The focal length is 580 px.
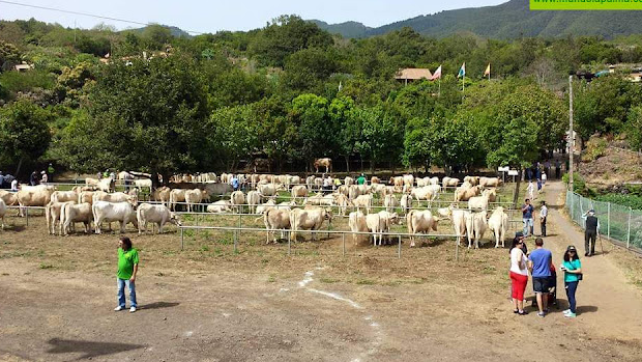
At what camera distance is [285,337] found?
11796 millimetres

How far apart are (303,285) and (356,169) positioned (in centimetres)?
4454

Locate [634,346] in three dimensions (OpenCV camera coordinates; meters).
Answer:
(6.16, 3.26, 11.43)

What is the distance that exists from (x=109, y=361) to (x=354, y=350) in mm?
4518

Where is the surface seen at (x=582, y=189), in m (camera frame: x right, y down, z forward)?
(16.70, 0.53, 37.16)

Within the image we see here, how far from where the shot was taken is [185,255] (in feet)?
64.0

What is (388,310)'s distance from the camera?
536 inches

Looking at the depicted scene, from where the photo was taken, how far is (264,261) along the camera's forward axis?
18684 mm

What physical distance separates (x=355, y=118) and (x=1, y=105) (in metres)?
45.1

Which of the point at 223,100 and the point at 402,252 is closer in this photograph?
the point at 402,252

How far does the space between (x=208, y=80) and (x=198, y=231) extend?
53565mm

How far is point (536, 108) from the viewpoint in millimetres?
52360

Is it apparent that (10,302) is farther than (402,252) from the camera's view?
No

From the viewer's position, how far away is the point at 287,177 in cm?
4273

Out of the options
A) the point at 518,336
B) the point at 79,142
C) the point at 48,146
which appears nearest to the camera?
the point at 518,336

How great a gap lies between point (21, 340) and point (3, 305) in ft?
9.03

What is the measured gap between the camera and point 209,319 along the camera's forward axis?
12805 millimetres

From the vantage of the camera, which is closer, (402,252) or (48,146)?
(402,252)

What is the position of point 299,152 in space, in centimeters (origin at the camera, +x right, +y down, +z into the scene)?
(-193, -254, 5304)

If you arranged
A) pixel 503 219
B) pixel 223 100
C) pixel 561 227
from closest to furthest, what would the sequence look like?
pixel 503 219 < pixel 561 227 < pixel 223 100

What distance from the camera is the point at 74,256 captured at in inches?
755

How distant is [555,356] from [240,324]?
250 inches

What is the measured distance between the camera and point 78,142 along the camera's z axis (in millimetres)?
34575
